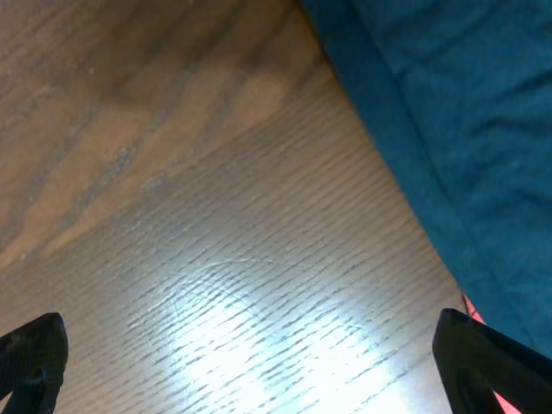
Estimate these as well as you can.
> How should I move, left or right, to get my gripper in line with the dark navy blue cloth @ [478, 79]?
right
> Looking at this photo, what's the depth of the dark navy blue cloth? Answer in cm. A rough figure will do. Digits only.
16
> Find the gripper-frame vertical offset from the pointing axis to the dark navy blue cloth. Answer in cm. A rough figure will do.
up 5
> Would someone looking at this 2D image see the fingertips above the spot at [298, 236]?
no
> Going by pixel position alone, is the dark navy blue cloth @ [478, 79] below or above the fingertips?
above
